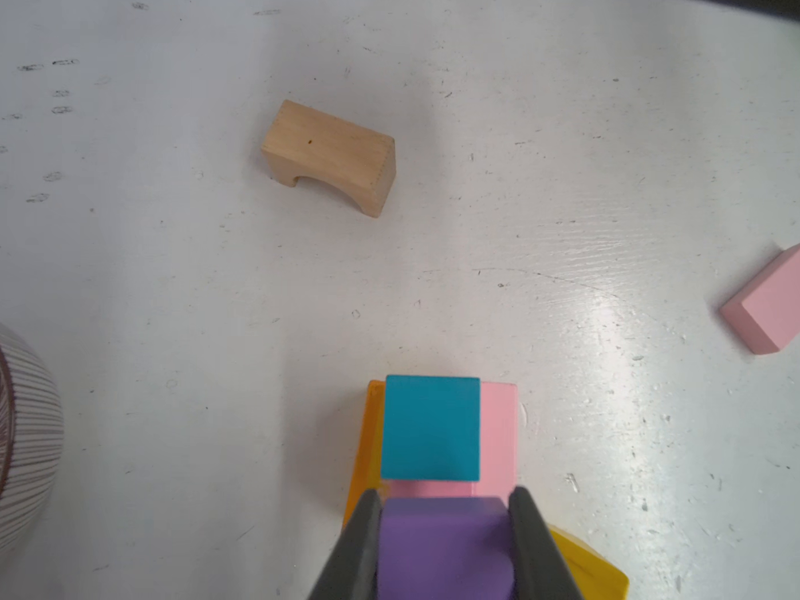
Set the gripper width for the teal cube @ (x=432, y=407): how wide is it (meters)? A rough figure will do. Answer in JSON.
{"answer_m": 0.03}
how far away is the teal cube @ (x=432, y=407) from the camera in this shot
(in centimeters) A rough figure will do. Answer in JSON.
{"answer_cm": 12}
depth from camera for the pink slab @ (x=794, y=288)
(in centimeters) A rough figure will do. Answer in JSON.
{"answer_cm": 20}
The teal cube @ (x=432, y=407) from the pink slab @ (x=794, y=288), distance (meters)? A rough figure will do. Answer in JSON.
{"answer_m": 0.21}
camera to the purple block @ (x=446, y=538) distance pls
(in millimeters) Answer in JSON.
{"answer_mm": 86}
